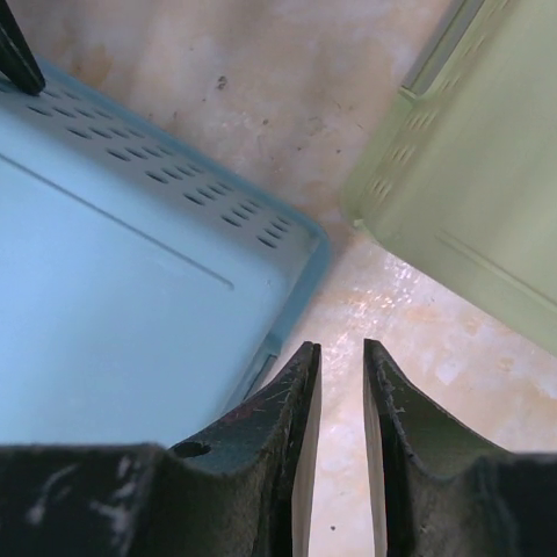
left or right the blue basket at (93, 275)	left
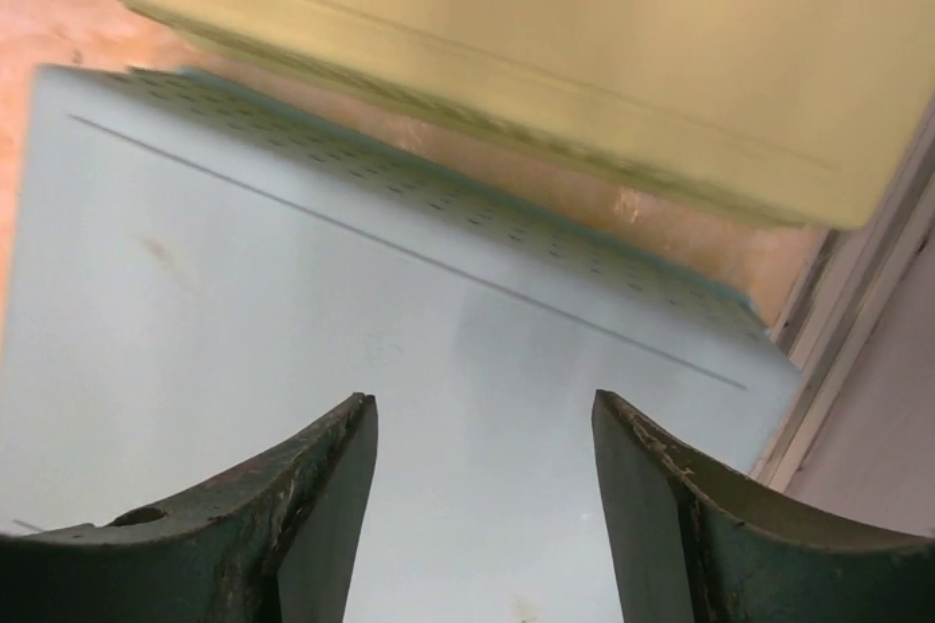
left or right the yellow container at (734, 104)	right
